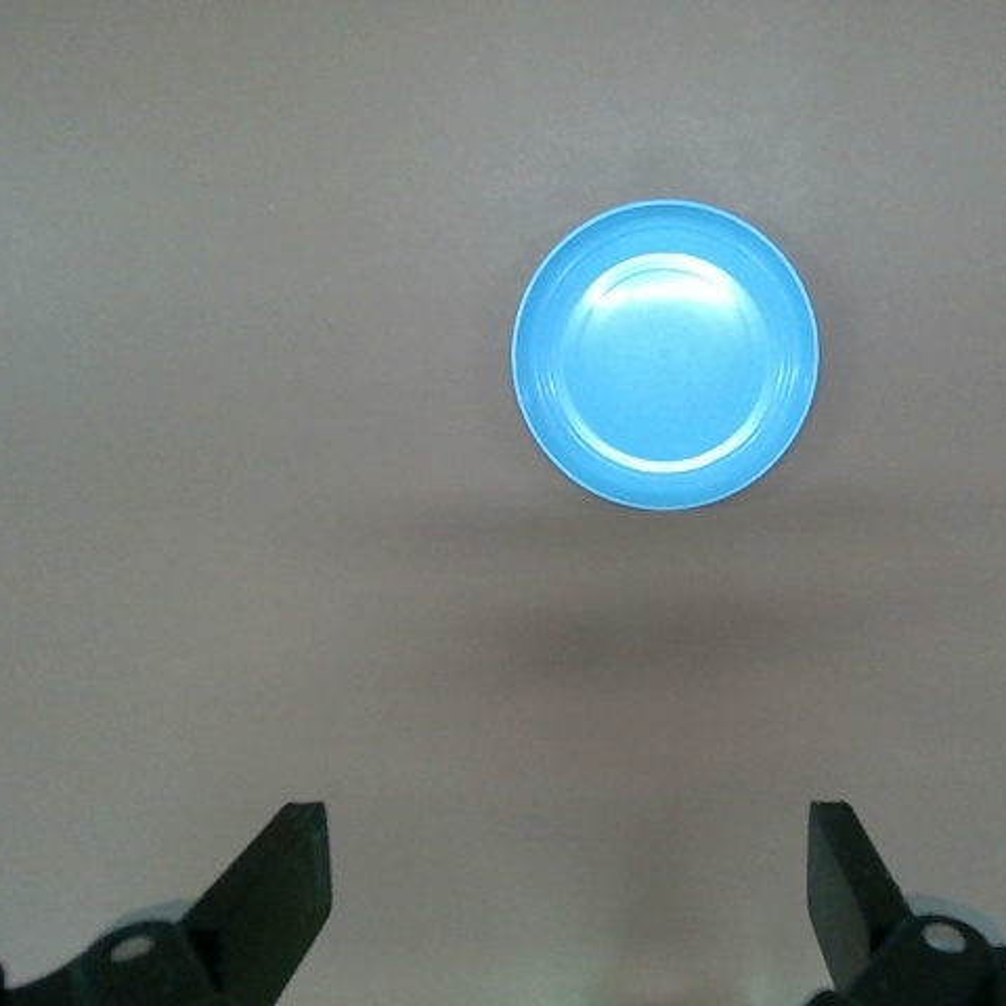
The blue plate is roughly 0.196 m across.
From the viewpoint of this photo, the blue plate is 0.537 m away.
